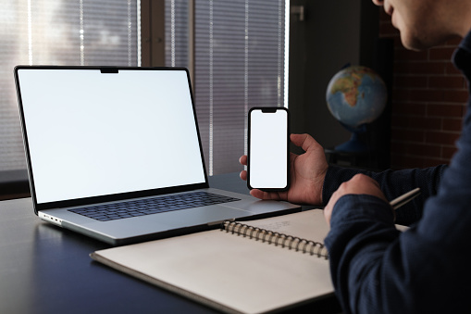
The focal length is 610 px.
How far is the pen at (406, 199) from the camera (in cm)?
85.2
